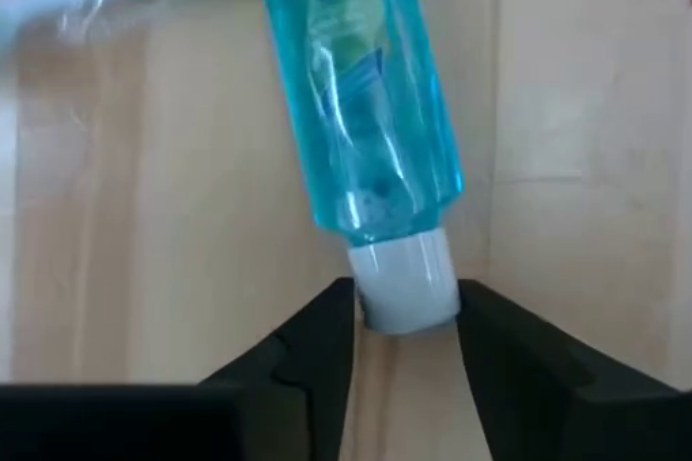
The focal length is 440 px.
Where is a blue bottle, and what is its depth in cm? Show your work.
Pixel: (378, 151)
Endpoints: (302, 161), (450, 127)
Apparent size = √((450 - 302)² + (161 - 127)²) = 152 px
Physical size ≈ 3.4 cm
Distance from the camera = focal length · physical size / apparent size = 440 · 3.4 / 152 = 9.8 cm
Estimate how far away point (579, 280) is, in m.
0.108
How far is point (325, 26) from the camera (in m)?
0.091
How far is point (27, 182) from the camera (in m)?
0.127
